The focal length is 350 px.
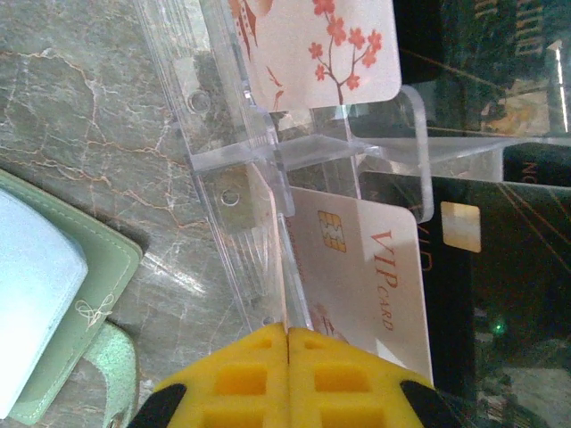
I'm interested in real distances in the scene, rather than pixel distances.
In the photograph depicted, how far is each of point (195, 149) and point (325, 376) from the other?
0.092 m

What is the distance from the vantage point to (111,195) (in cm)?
13.2

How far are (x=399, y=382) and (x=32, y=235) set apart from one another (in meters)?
0.132

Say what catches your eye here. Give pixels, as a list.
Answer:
- clear acrylic stand (241,169)
- pale VIP card (366,276)

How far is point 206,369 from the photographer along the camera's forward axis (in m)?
0.069

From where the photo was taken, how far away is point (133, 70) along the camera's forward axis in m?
0.119

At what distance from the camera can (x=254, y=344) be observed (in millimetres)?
80

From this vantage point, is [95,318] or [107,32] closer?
[107,32]

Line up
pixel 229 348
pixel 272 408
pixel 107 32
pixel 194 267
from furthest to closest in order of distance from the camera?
pixel 194 267, pixel 107 32, pixel 229 348, pixel 272 408

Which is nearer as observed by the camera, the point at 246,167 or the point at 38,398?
the point at 246,167

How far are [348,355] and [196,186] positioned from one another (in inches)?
3.47

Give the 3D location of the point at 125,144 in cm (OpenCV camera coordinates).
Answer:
(-6.0, -2.4, 12.7)

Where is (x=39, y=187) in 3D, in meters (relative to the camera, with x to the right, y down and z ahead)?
(-0.092, -0.009, 0.128)

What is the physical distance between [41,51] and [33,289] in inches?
3.42

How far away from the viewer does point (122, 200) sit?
13.3 centimetres

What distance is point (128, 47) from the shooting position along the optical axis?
4.57 inches

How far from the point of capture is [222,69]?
12.2 centimetres

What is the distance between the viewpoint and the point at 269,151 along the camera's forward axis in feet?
0.373
